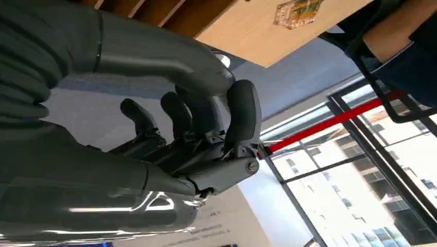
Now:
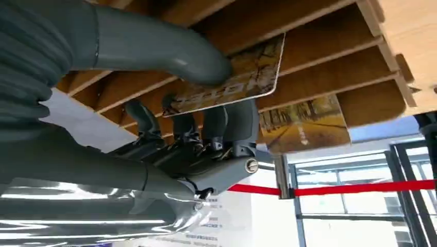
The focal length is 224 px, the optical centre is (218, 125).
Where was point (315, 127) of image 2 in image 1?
out of view
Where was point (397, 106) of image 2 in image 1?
out of view
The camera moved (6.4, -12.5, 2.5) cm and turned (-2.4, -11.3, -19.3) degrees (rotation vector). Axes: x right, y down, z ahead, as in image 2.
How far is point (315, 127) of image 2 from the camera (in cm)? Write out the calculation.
In image 1: out of view, so can't triangulate
Depth by eye ≈ 16.7 cm
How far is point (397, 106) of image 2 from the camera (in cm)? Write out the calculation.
In image 1: out of view, so can't triangulate
Depth by eye ≈ 14.4 cm
